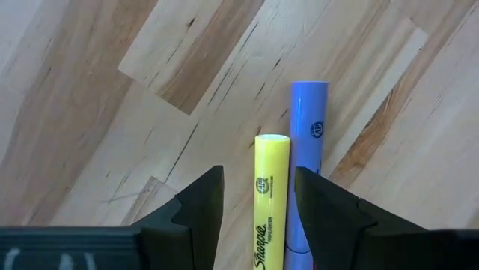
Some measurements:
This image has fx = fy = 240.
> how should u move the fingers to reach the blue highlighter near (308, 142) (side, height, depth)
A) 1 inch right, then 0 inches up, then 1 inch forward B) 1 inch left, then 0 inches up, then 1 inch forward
A
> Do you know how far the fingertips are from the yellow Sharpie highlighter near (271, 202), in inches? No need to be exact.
1 inch
